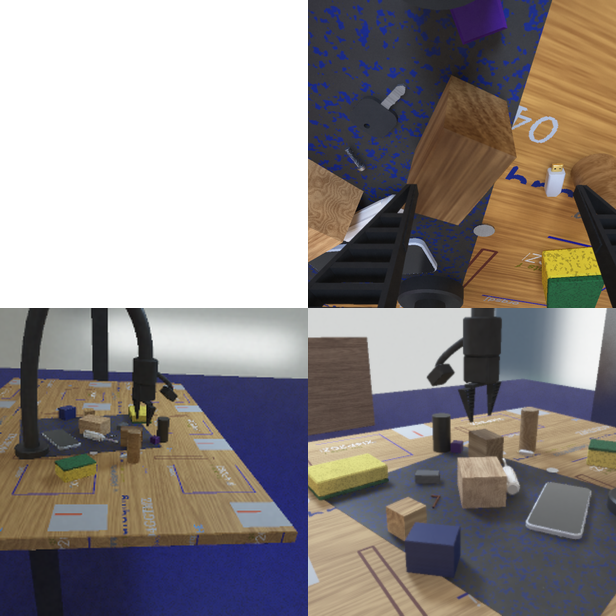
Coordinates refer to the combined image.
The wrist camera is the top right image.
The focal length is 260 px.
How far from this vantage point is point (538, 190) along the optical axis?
21.8 cm

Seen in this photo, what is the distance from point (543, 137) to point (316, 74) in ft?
0.49

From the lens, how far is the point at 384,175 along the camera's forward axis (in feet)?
0.69

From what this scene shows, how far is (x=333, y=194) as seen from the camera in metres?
0.20

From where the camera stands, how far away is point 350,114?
0.17 meters

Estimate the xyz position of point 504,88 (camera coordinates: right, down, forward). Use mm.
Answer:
(26, -40, 155)

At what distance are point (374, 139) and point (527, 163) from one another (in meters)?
0.12

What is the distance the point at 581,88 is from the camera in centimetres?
15.4

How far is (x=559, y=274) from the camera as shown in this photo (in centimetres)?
26.2

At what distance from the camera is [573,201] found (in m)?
0.23

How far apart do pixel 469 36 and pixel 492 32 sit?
0.41 inches

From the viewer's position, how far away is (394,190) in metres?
0.22

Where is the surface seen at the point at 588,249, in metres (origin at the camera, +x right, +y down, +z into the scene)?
(0.137, 0.103, 0.274)

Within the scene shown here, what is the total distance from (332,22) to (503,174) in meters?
0.15

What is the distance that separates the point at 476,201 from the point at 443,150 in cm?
4.0

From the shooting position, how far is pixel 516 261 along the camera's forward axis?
30.6 centimetres

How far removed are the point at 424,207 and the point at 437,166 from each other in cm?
3.4

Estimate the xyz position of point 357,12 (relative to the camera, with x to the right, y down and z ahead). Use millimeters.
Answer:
(-52, -71, 131)
